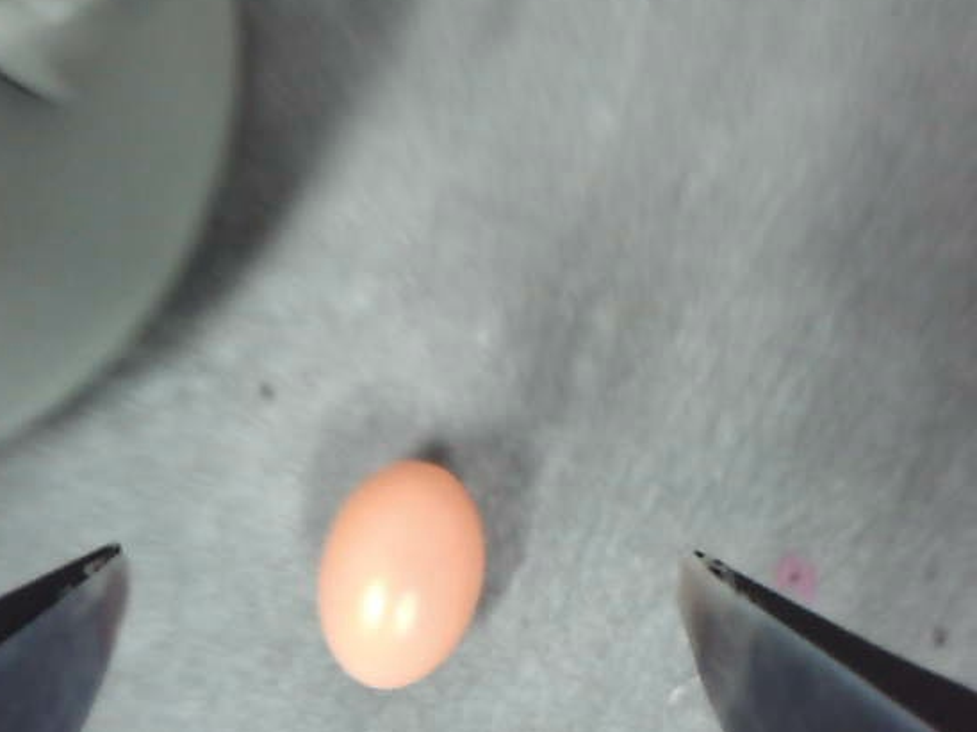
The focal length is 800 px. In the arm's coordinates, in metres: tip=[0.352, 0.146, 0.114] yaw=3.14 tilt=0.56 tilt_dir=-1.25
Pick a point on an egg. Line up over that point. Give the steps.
Egg: pixel (403, 549)
Spot straight below the gripper: (473, 558)
Offset right in the picture ≈ -0.016 m
Offset up in the picture ≈ 0.002 m
Picture right, in the arm's axes = (cos(yaw), sin(yaw)) = (cos(3.14), sin(3.14)) = (-1.000, 0.002)
Picture up, in the arm's axes = (-sin(yaw), cos(yaw)) = (-0.002, -1.000)
Move = offset right × picture right + offset up × picture up = -0.016 × (-1.000, 0.002) + 0.002 × (-0.002, -1.000) = (0.016, -0.002) m
New position = tip + move = (0.352, 0.146) + (0.016, -0.002) = (0.368, 0.144) m
Distance to move = √(0.016² + (-0.002)²) = 0.016 m
Lined up before the move (within 0.02 m)? 0.016 < 0.02, so yes
